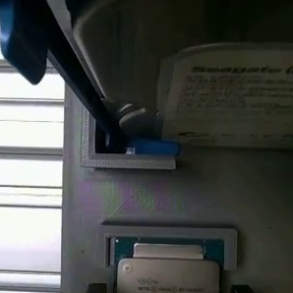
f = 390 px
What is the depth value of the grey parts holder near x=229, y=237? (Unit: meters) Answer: 0.154 meters
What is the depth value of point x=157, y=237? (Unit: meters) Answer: 0.156 meters
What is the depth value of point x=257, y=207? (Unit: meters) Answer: 0.166 meters
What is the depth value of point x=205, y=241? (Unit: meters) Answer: 0.155 meters
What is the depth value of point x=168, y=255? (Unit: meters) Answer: 0.153 meters
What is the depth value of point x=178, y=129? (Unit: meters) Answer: 0.114 meters
